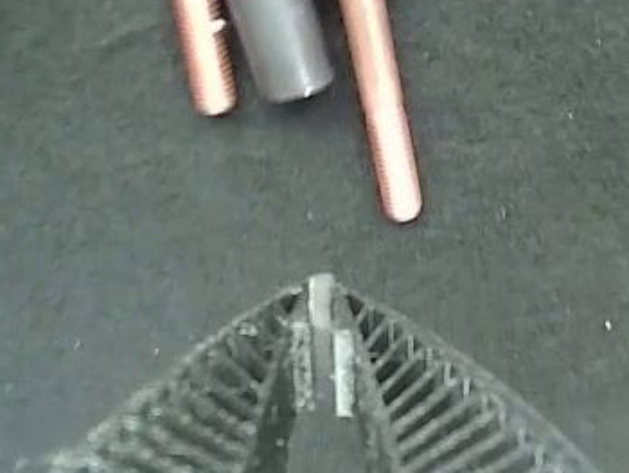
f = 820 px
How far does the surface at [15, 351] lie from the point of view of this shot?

20.8 cm

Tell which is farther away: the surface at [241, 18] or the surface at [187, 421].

The surface at [241, 18]

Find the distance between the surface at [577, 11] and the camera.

17.2 cm

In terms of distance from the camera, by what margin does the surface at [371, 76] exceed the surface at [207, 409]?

7.1 cm

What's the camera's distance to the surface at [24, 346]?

20.8 cm

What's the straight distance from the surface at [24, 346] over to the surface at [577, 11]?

15.1 cm

